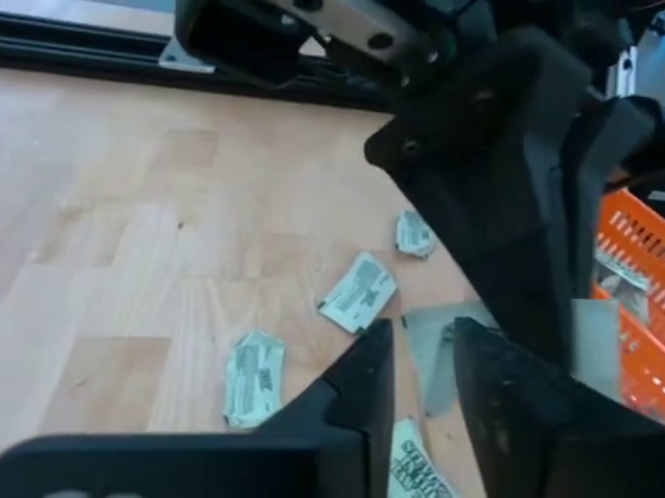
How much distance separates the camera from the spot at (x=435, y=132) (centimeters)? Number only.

11.6

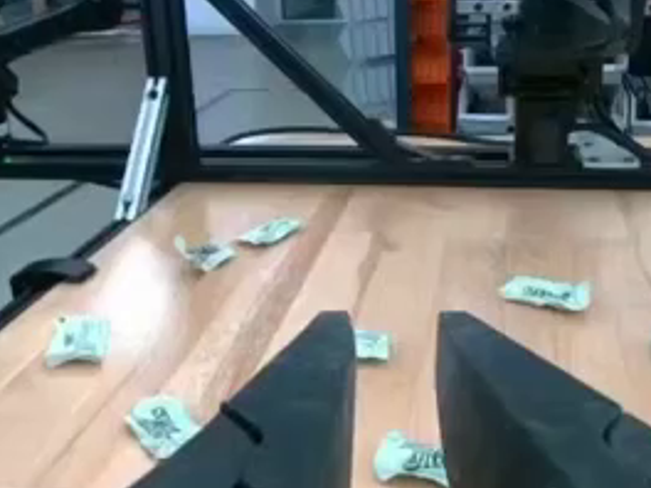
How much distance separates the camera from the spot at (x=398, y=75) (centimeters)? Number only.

266.8

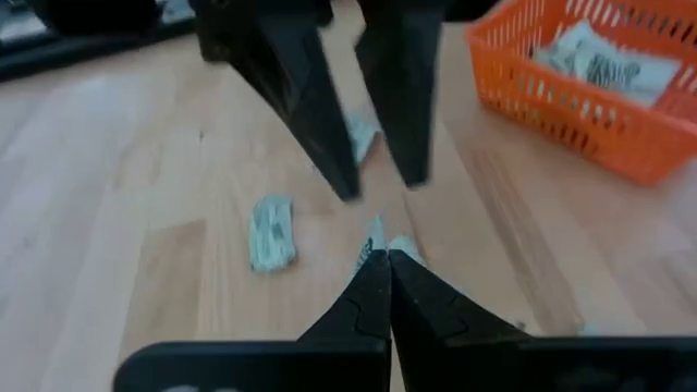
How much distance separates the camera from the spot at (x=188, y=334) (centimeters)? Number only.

20.8

